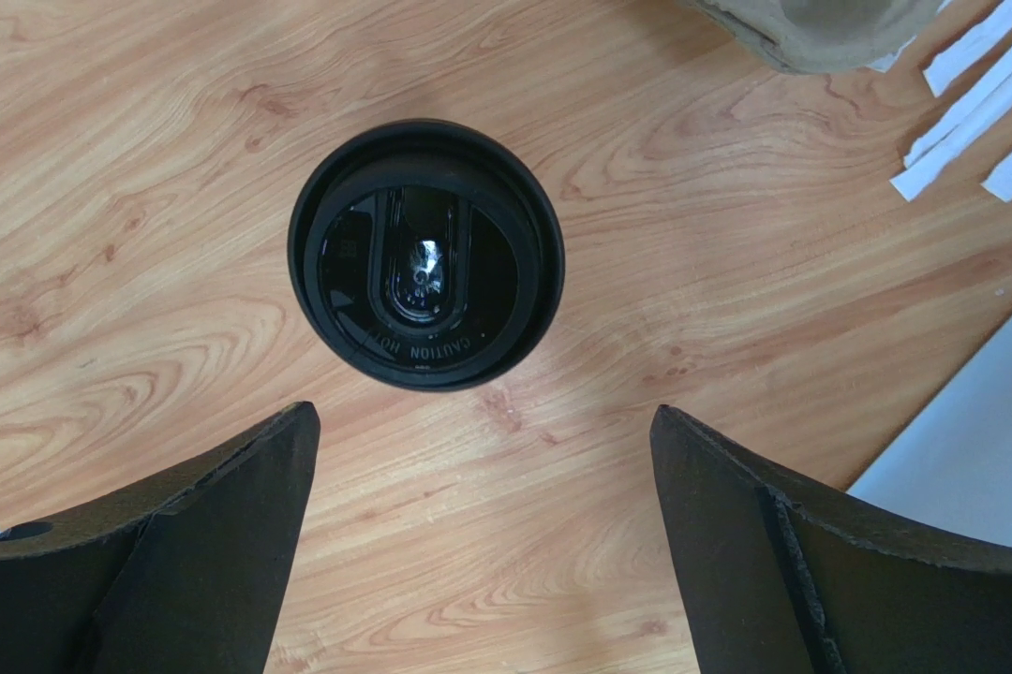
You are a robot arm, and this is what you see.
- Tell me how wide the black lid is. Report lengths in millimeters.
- I'd estimate 87 millimeters.
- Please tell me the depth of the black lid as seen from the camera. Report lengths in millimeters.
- Somewhere near 177 millimeters.
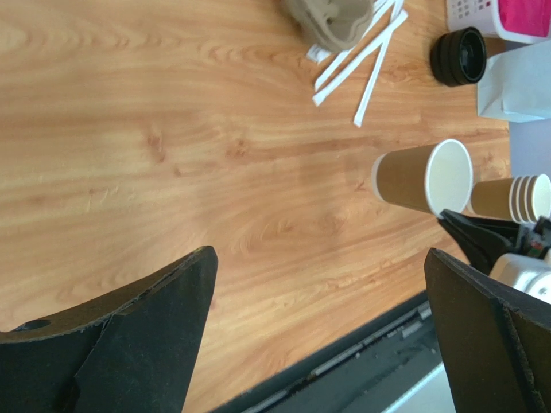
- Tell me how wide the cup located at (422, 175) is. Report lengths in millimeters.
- I'd estimate 74 millimeters.
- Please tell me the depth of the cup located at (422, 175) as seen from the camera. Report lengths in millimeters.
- Somewhere near 383 millimeters.
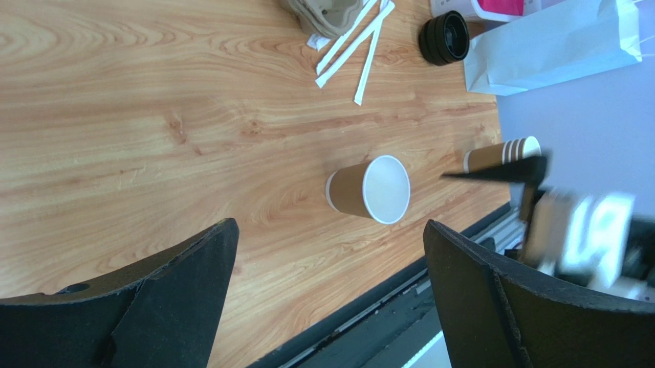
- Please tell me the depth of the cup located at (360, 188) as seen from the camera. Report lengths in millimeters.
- Somewhere near 405 millimeters.
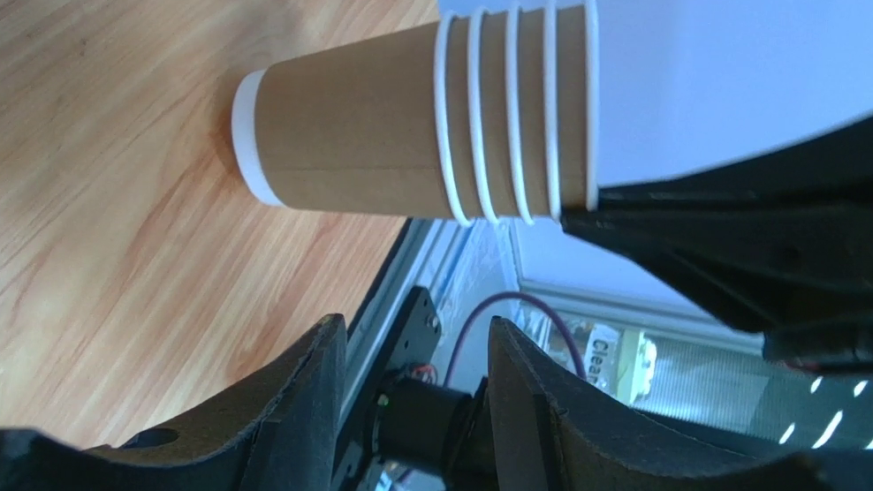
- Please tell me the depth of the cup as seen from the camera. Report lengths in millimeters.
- Somewhere near 200 millimeters.
